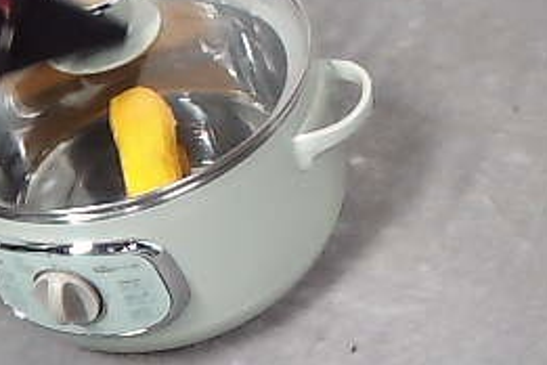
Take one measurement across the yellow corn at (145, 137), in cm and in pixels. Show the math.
Real size: about 3.8 cm
Edges: (118, 146), (174, 128)
Apparent size = sqrt((174 - 118)^2 + (146 - 128)^2) = 59 px
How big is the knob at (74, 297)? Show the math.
Real size: about 3.6 cm
Edges: (36, 297), (99, 297)
Apparent size = 99 - 36 = 63 px
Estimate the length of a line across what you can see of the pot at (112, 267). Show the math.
Real size: about 17.2 cm
Edges: (99, 50), (260, 310)
Apparent size = sqrt((260 - 99)^2 + (310 - 50)^2) = 306 px
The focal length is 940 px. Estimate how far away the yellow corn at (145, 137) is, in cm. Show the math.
Depth = focal length * real size / apparent size = 940 * 3.8 / 59 = 60.5 cm
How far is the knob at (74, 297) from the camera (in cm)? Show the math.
Depth = focal length * real size / apparent size = 940 * 3.6 / 63 = 53.7 cm
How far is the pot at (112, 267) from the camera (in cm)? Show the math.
Depth = focal length * real size / apparent size = 940 * 17.2 / 306 = 52.8 cm
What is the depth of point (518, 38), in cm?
72.3
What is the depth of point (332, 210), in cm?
58.6
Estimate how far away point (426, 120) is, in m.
0.686
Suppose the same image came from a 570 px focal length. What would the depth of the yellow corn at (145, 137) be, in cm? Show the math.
Depth = focal length * real size / apparent size = 570 * 3.8 / 59 = 36.7 cm
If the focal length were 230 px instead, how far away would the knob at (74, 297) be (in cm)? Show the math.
Depth = focal length * real size / apparent size = 230 * 3.6 / 63 = 13.1 cm
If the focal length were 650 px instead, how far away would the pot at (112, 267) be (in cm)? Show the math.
Depth = focal length * real size / apparent size = 650 * 17.2 / 306 = 36.5 cm
